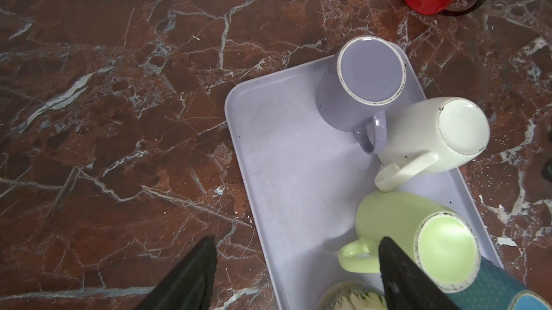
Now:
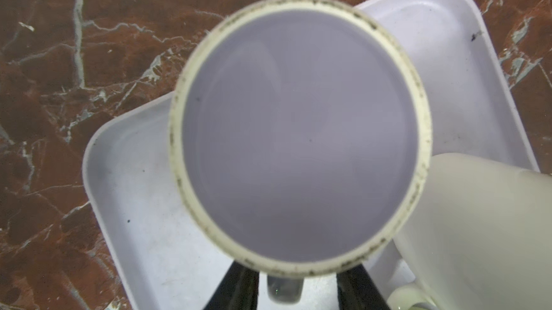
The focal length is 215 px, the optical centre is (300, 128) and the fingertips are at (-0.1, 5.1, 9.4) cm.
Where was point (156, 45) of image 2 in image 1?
[262, 54]
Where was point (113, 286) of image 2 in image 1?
[222, 176]
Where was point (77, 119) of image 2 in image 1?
[215, 83]
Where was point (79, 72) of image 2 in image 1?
[220, 61]
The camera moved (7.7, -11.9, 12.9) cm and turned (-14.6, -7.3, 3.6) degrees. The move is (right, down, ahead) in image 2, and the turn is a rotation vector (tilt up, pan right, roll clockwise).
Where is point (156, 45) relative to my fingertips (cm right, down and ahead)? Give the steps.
Match in image 1: (262, 54)
Lens distortion: small
Corrected for the turn = (262, 54) rotated by (14.6, 7.3, -3.6) degrees = (280, -11)
Shift in x = 280 − 156 = 124 px
Pixels from centre = 280 − 300 = -20 px
Depth = (focal length × move right − pixels from centre × move ahead) / shift = (215 × 7.7 − (-20) × 12.9) / 124 = (1655.5 − (-258)) / 124 = 1913.5 / 124 = 15.4 cm
Right of the camera ≈ -10.4 cm
Down from the camera ≈ -5.6 cm
From the fingertips = (right, down, depth) − fingertips = (-10.4, -5.6, 15.4) − (-0.1, 5.1, 9.4) = (-10.3, -10.7, 6.0) cm
Would the fingertips close on that exact spot? no
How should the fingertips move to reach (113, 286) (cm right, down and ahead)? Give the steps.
Match in image 1: (222, 176)
Lens distortion: small
Corrected for the turn = (222, 176) rotated by (14.6, 7.3, -3.6) degrees = (255, 123)
Shift in y = 123 − 286 = -163 px
Pixels from centre = 123 − 128 = -5 px
Depth = (focal length × move down − pixels from centre × move ahead) / shift = (215 × (-11.9) − (-5) × 12.9) / (-163) = (-2558.5 − (-64.5)) / (-163) = -2494 / (-163) = 15.3 cm
Right of the camera ≈ -13.4 cm
Down from the camera ≈ 10.6 cm
From the fingertips = (right, down, depth) − fingertips = (-13.4, 10.6, 15.3) − (-0.1, 5.1, 9.4) = (-13.3, 5.5, 5.9) cm
Would the fingertips close on that exact spot? no
